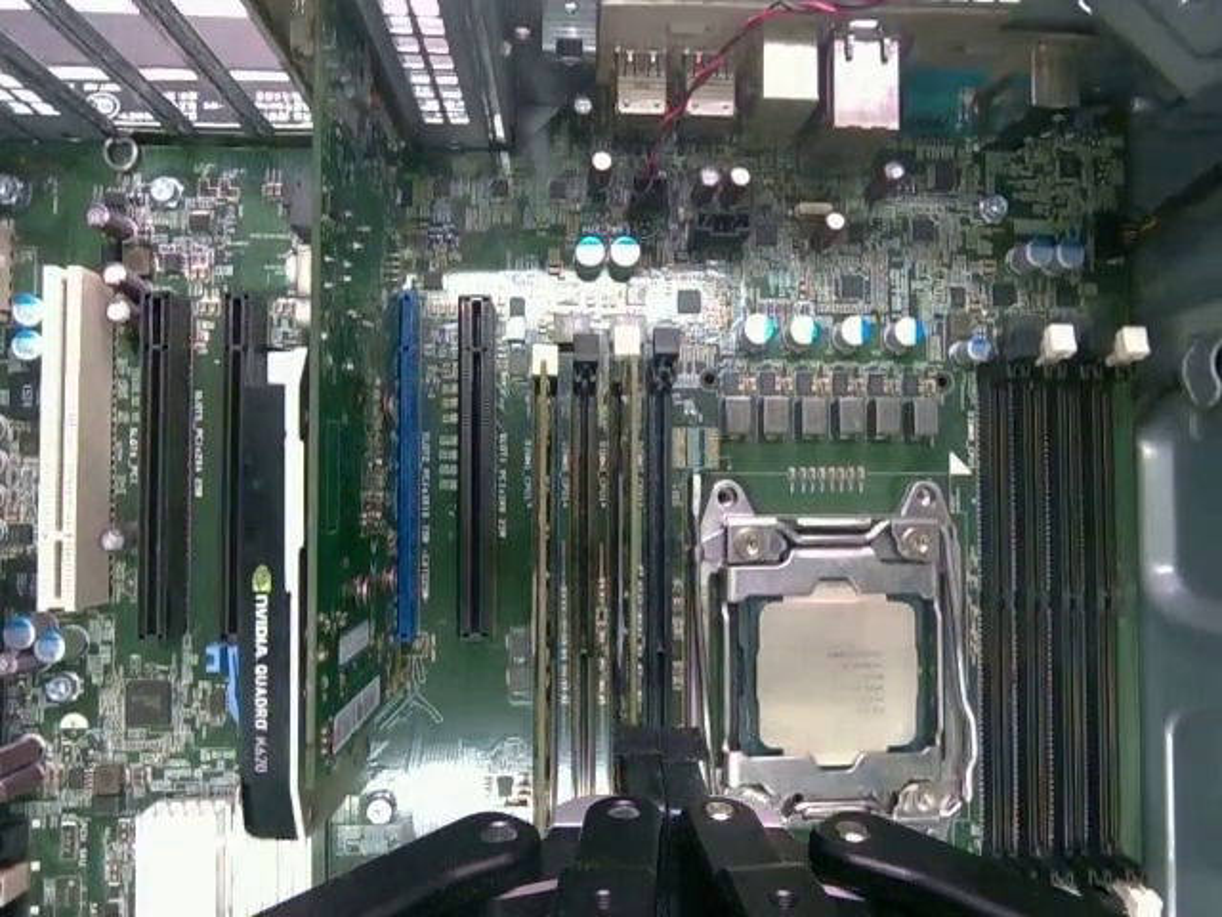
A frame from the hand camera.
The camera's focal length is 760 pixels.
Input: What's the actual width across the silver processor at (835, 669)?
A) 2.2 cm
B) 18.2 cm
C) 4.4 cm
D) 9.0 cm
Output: C)
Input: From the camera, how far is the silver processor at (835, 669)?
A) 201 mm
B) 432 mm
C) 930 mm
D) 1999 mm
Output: A)
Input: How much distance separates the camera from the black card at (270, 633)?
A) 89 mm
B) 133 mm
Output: B)
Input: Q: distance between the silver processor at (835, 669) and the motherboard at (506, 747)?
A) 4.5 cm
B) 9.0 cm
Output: B)
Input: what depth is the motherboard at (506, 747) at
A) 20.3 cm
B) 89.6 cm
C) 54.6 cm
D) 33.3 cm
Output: A)
